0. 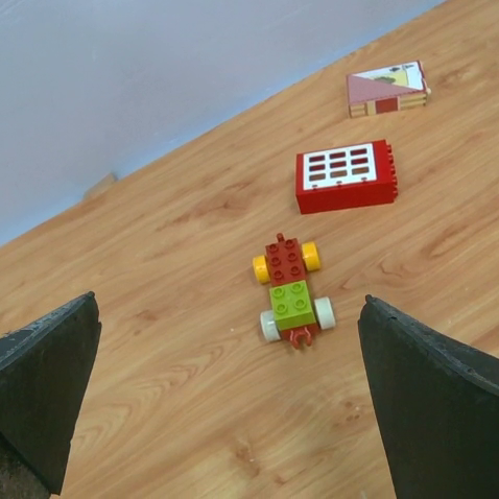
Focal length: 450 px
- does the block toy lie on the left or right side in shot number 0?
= right
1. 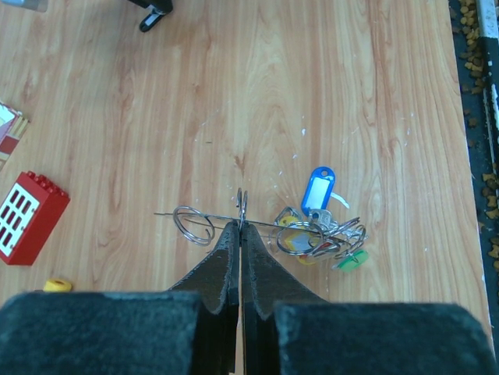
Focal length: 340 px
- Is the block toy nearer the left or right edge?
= left
